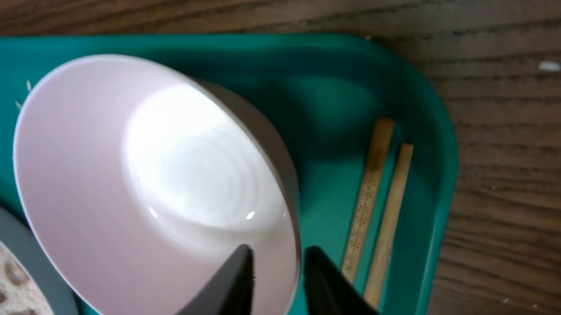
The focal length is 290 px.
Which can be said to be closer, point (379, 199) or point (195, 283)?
point (379, 199)

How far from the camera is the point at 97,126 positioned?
0.396 ft

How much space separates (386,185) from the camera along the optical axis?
117mm

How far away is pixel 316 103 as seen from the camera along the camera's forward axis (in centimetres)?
11.5

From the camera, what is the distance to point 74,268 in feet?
0.41

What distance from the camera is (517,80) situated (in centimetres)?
9.5

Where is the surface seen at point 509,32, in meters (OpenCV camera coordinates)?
(0.075, -0.040, 0.092)

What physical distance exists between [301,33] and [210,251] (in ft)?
0.36

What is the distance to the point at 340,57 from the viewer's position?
4.03 inches

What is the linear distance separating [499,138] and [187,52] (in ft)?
0.41

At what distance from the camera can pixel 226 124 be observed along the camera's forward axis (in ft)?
0.39

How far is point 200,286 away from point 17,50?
0.492 ft

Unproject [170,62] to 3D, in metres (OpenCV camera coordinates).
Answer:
(-0.047, -0.041, 0.125)

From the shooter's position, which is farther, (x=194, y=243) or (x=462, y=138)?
(x=194, y=243)

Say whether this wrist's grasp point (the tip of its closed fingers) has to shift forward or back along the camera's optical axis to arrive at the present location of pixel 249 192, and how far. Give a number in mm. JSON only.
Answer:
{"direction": "forward", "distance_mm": 34}

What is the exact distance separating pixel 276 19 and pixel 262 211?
8.1 centimetres

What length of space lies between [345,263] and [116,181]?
0.383 feet

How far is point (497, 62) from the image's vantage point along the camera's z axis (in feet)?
0.31

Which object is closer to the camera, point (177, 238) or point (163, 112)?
point (163, 112)

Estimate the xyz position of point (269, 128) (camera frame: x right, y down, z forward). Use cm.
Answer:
(-0.4, -1.2, 11.8)

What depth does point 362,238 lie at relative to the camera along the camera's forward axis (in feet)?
0.41

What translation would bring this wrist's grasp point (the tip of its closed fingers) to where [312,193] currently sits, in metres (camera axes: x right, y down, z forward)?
(0.016, -0.018, 0.034)

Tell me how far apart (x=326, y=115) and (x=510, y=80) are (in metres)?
0.06

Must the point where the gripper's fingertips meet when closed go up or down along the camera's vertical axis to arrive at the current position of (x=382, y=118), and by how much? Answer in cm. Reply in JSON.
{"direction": "up", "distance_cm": 4.9}

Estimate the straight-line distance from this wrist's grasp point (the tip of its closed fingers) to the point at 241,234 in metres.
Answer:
0.05
